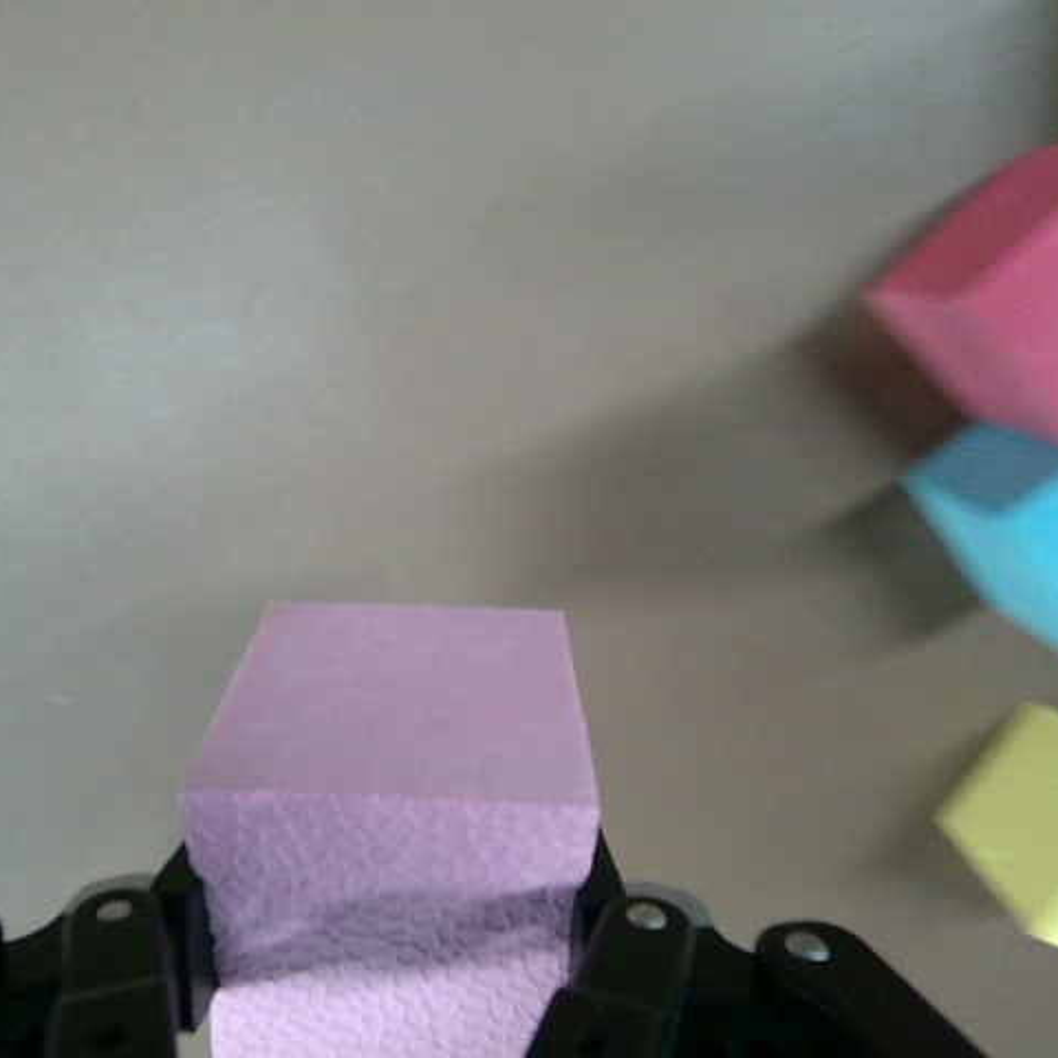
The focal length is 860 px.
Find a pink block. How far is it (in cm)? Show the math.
Pixel: (393, 816)
Opposite edges: (188, 830), (596, 830)
Apparent size = 596 − 188 = 408 px
Physical size ≈ 5.9 cm
Distance from the camera = focal length × physical size ÷ apparent size = 860 × 5.9 ÷ 408 = 12.4 cm
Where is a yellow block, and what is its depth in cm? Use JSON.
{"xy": [1050, 816], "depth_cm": 29.0}
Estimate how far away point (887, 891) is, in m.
0.350
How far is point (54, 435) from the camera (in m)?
0.308
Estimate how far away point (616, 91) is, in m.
0.265
